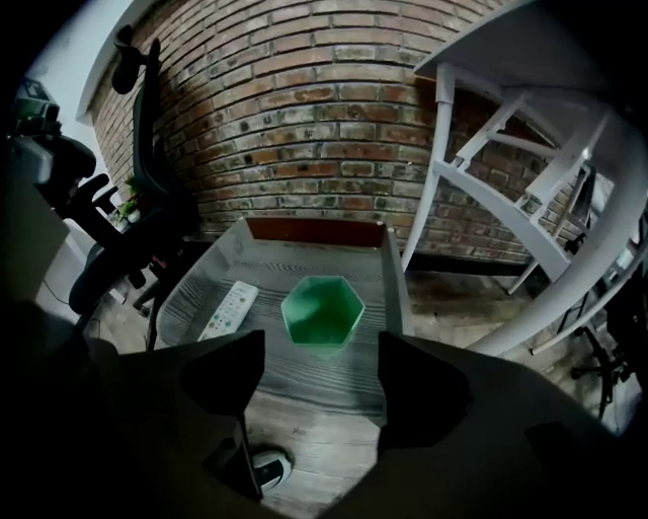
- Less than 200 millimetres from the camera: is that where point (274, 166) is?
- No
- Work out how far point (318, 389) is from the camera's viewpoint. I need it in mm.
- 144 millimetres
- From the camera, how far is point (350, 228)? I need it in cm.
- 29.0 centimetres
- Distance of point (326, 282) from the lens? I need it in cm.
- 14.7 centimetres
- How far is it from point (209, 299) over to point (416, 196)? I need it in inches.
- 25.7 inches
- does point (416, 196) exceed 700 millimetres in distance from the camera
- No
